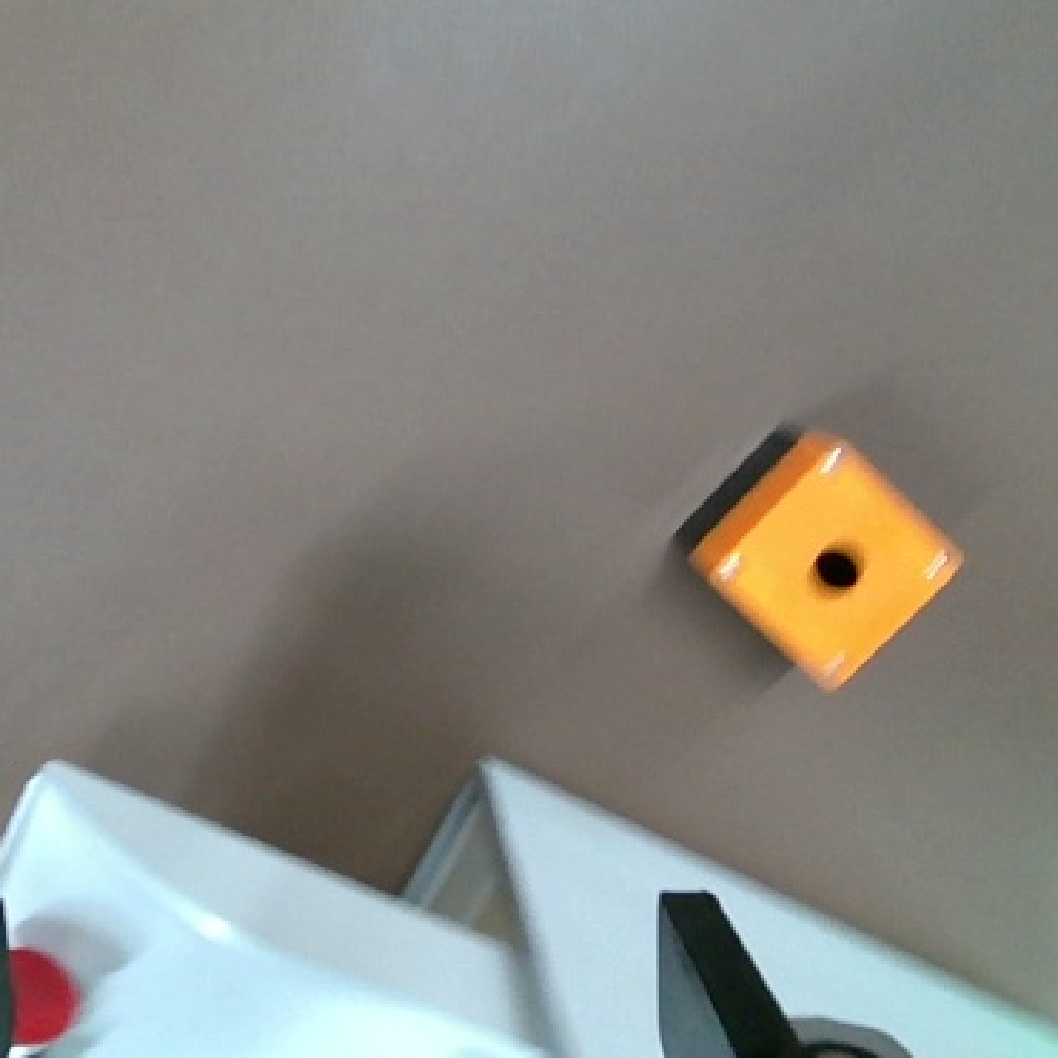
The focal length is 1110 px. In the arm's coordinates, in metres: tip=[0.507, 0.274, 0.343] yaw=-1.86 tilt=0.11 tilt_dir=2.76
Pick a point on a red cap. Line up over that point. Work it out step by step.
Red cap: pixel (38, 993)
Where the gripper would land: (381, 477)
Offset right in the picture: about -0.111 m
Offset up in the picture: about -0.136 m
Picture right, in the arm's axes = (cos(yaw), sin(yaw)) = (cos(-1.86), sin(-1.86)) = (-0.285, -0.958)
Picture up, in the arm's axes = (-sin(yaw), cos(yaw)) = (0.958, -0.285)
Move = offset right * picture right + offset up * picture up = -0.111 * (-0.285, -0.958) + (-0.136) * (0.958, -0.285) = (-0.099, 0.145) m
New position = tip + move = (0.507, 0.274) + (-0.099, 0.145) = (0.408, 0.419) m
Distance to move = sqrt((-0.099)^2 + 0.145^2) = 0.176 m
Already lined up (within 0.02 m)? 0.176 >= 0.02, so no
